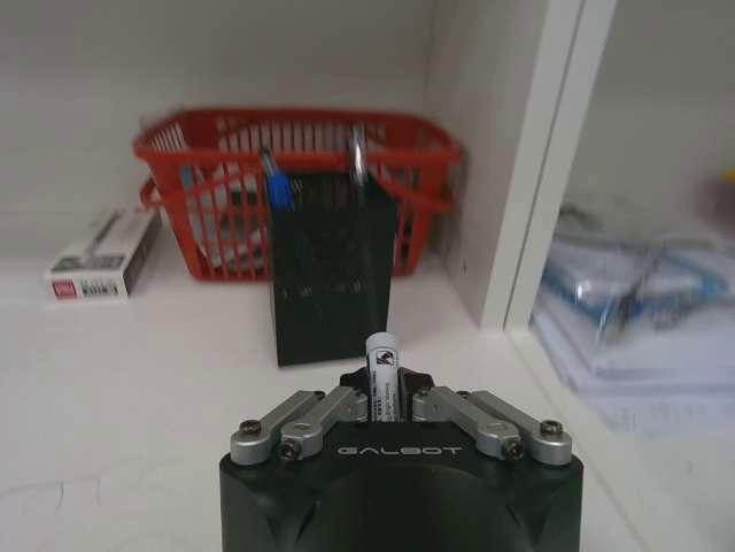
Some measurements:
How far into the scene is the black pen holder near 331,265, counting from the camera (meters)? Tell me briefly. Approximately 0.259 m.
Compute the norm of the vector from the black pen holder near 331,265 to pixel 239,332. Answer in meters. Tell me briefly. They're about 0.103 m apart.
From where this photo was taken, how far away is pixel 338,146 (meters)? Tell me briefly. Roughly 0.476 m.
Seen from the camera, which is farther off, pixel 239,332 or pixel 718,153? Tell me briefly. Pixel 718,153 is the more distant one.
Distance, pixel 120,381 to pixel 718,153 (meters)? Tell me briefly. The distance is about 0.691 m.
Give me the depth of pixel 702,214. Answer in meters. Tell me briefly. 0.593 m.
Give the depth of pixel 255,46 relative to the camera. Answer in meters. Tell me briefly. 0.432 m.
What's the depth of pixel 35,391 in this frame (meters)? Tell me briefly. It's 0.262 m away.
